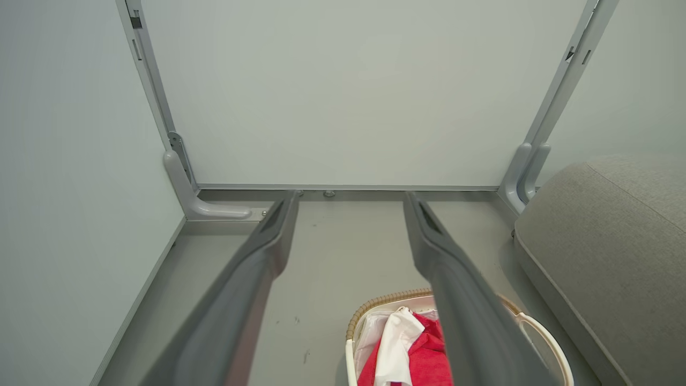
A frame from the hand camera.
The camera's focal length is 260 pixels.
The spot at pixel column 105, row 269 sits 38.1cm from the camera.
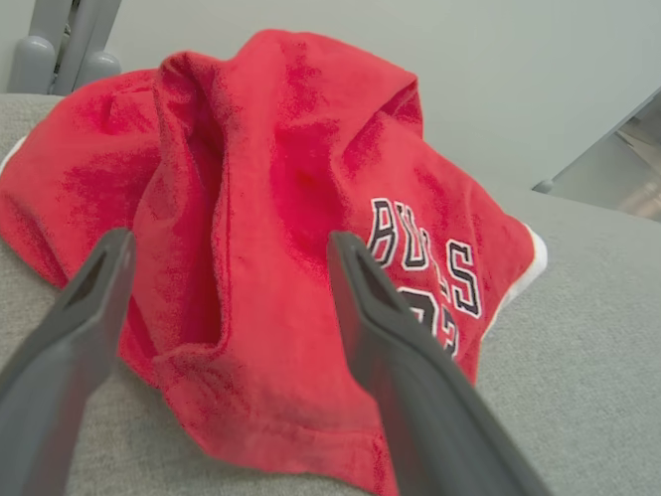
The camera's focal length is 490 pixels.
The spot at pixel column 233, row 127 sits 13.5cm from the camera.
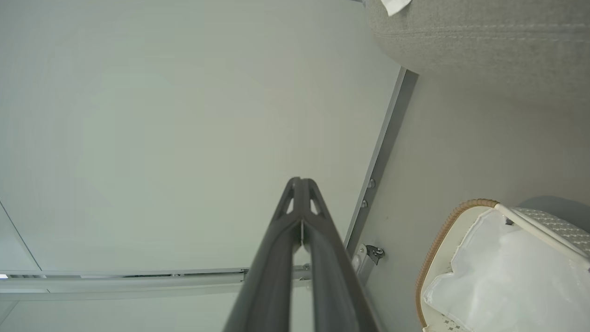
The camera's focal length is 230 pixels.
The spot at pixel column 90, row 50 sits 52.1cm from the camera.
